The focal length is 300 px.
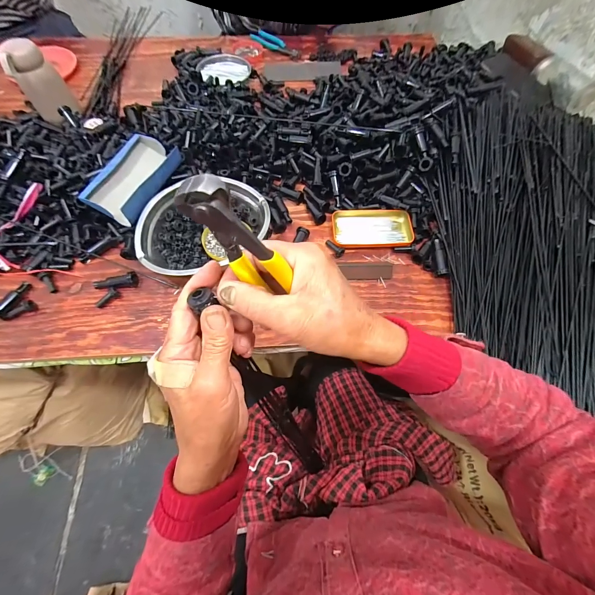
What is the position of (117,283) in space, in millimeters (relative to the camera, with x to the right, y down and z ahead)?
(-303, -23, 497)

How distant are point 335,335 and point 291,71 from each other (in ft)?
2.906

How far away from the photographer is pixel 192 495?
0.743 ft

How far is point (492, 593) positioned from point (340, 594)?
0.105 metres

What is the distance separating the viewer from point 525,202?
1.695 ft

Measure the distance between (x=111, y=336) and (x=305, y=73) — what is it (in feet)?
2.678

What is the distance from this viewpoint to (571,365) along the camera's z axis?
1.457 ft

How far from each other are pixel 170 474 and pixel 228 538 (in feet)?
0.315

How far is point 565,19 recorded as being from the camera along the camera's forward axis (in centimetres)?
72.8

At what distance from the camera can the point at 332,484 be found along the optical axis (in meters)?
0.462

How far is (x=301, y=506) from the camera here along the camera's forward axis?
482 mm

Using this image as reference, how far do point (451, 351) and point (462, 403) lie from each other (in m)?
0.045

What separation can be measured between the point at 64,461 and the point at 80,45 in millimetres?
1359

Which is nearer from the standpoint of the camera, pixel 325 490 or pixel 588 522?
pixel 588 522

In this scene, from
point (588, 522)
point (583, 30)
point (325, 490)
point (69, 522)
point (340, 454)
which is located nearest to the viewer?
point (588, 522)

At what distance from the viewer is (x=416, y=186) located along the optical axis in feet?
1.950

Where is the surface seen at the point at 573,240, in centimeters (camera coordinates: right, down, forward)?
(45.7, -9.4, 49.2)

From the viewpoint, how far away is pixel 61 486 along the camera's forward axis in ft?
3.477

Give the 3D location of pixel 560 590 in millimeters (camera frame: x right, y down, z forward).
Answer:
(156, 173, 175)

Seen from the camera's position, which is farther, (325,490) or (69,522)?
(69,522)

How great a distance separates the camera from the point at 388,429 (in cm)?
53.3

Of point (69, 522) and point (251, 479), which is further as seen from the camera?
point (69, 522)

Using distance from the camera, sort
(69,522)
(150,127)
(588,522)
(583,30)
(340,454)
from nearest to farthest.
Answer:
1. (588,522)
2. (340,454)
3. (150,127)
4. (583,30)
5. (69,522)
